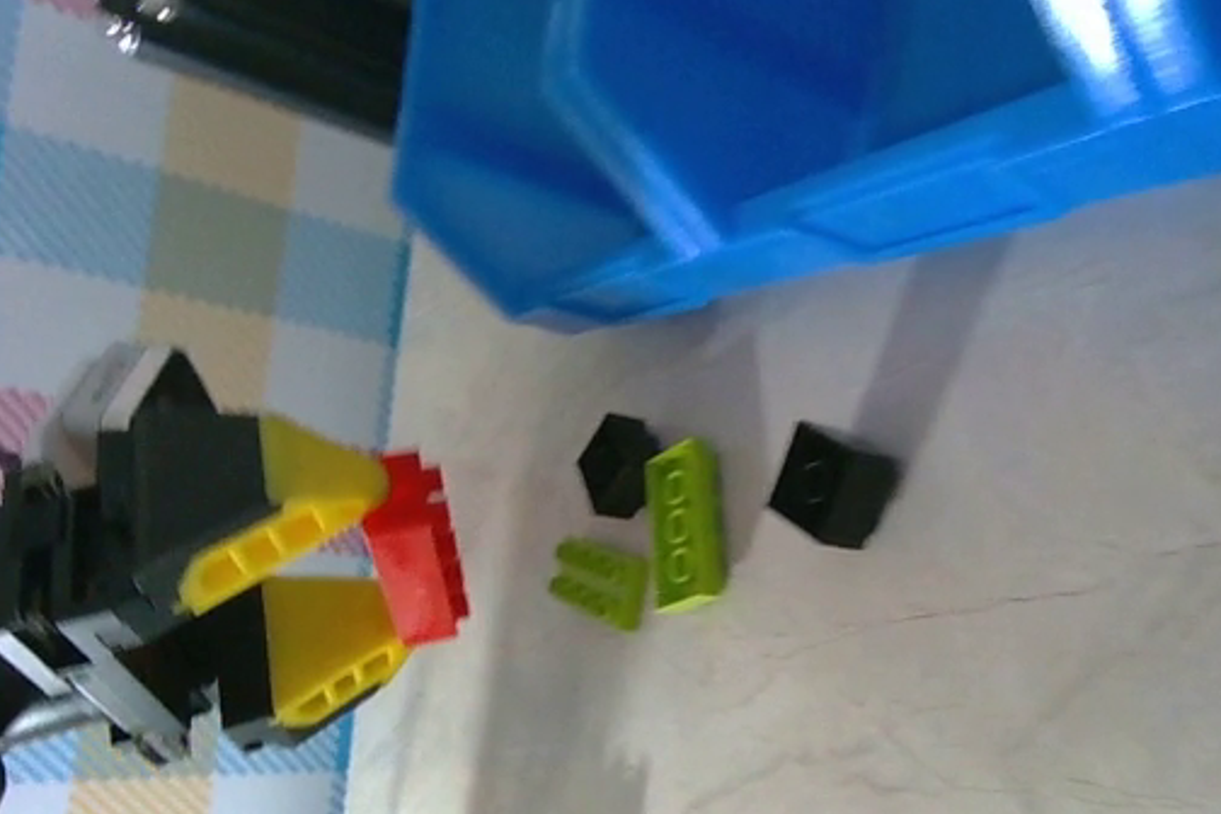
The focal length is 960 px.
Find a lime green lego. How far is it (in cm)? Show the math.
Location: (681, 478)
Opposite edges: (680, 444), (692, 606)
Apparent span = sqrt((692 - 680)**2 + (606 - 444)**2) = 162 px
True span ~ 6.6 cm
Distance = focal length * true span / apparent span = 960 * 6.6 / 162 = 39.1 cm
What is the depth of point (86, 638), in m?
0.243
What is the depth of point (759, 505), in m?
0.357
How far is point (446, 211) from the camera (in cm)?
39.6
